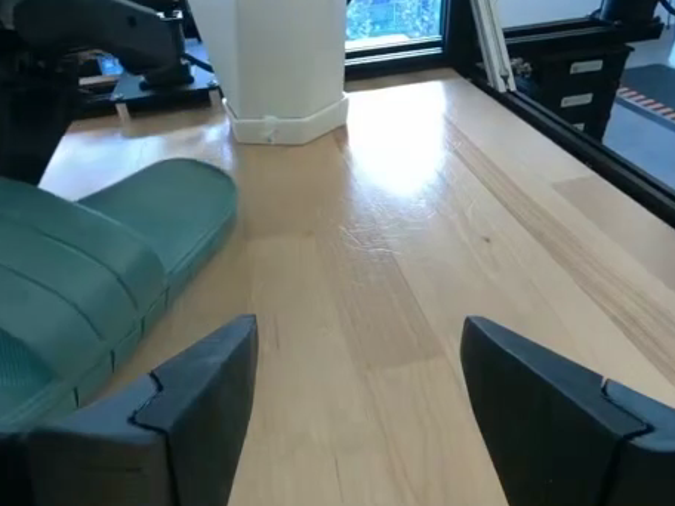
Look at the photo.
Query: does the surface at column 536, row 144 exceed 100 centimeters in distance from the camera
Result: no
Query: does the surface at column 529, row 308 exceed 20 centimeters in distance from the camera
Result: yes
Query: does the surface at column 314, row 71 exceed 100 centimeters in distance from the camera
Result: no
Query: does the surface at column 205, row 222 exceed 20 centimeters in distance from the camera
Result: yes
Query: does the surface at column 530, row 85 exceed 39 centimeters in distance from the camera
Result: yes
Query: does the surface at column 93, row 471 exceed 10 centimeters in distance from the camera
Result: no
